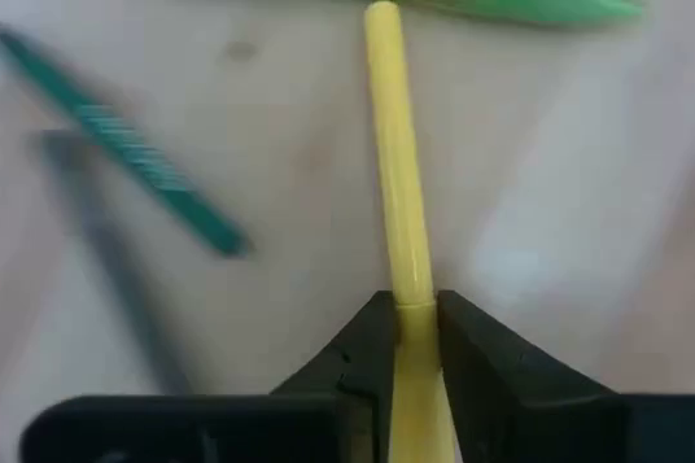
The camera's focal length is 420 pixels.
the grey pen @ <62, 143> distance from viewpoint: 4.1 inches
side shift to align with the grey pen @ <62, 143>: left: 3.4 inches
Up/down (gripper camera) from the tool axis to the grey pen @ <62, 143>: up
